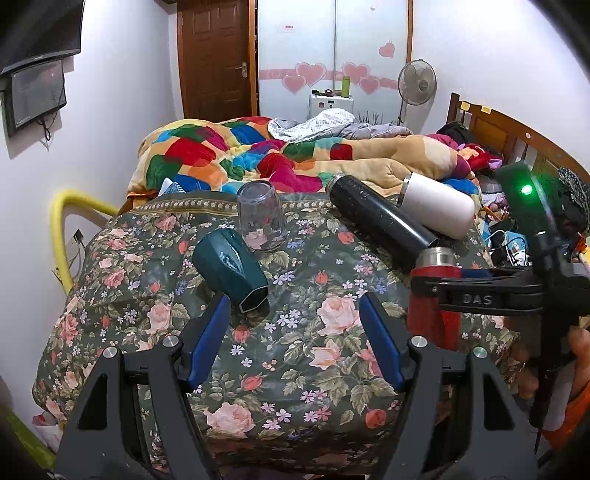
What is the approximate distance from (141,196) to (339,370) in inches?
30.92

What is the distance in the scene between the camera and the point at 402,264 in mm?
302

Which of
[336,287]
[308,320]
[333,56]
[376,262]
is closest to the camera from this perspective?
[308,320]

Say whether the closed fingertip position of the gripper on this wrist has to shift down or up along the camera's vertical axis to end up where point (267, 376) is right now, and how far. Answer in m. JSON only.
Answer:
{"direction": "down", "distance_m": 0.104}

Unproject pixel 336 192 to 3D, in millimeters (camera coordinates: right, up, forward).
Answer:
(66, 73, 359)

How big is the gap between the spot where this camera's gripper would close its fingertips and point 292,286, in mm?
154

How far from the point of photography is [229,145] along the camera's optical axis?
83.6cm

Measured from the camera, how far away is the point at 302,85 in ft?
5.65

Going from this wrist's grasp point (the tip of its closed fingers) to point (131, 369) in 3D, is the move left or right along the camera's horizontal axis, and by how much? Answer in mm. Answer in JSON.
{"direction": "left", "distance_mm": 60}

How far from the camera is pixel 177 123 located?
776 millimetres

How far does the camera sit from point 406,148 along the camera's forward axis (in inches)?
26.15

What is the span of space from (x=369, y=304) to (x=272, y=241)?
10.07 inches

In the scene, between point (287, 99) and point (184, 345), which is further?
point (287, 99)

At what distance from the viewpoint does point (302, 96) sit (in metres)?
1.79

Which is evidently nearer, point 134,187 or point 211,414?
point 211,414

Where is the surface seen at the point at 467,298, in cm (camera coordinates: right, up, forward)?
(11.4, -4.0, 11.5)

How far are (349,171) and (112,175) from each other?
1.52 metres

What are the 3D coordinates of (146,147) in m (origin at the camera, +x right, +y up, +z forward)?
(-0.617, 0.374, 0.732)

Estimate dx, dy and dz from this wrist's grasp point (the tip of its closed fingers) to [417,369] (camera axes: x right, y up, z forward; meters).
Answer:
(0.040, -0.008, -0.073)

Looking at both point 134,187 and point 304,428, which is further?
point 134,187

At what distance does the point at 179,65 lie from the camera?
5.851 feet

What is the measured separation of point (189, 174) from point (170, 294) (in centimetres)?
40.5

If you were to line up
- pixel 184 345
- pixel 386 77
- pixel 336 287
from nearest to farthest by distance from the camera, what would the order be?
pixel 184 345 → pixel 336 287 → pixel 386 77

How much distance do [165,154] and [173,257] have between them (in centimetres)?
46.6

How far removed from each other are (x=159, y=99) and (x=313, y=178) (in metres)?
2.17

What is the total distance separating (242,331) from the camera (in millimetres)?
237

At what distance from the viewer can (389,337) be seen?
0.08m
